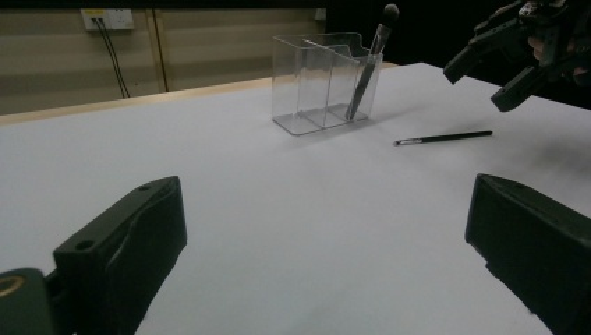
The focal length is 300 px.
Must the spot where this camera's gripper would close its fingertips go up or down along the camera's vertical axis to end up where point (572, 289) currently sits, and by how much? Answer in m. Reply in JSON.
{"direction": "down", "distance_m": 0.017}

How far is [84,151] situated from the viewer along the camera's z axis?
0.300m

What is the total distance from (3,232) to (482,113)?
56.1 cm

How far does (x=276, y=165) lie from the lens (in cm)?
30.2

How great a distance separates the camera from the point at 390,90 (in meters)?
0.520

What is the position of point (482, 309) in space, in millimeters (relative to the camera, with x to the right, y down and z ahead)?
(115, 87, 184)

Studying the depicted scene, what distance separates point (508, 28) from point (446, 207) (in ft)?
0.685

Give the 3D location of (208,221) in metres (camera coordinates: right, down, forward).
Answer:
(-0.067, 0.041, 0.231)

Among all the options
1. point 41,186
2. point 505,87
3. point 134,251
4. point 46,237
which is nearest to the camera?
point 134,251

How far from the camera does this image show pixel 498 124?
1.389 feet

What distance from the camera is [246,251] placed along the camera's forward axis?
20.9 cm

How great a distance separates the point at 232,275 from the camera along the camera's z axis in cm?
19.3

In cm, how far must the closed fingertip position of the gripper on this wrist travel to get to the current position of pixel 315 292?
10.1

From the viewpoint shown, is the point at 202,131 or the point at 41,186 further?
the point at 202,131

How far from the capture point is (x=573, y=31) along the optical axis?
0.262 m

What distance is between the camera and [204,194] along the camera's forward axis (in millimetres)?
257

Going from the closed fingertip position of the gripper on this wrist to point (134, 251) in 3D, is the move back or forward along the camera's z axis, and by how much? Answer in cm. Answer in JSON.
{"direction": "back", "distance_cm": 4.7}

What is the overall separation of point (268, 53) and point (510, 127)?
1448mm

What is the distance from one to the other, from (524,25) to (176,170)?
0.376 metres

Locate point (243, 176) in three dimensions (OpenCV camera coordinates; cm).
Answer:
(-4.9, 0.8, 28.2)

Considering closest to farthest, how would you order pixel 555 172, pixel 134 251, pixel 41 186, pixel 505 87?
pixel 134 251
pixel 41 186
pixel 505 87
pixel 555 172

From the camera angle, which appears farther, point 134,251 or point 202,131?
point 202,131

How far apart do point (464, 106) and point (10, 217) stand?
22.01 inches

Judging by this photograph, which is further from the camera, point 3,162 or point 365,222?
point 3,162

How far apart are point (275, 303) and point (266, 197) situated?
0.325ft

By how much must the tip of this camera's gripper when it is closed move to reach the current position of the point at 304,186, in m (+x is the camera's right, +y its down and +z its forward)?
(-0.002, 0.009, 0.163)

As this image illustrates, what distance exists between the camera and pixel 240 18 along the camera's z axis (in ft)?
4.892
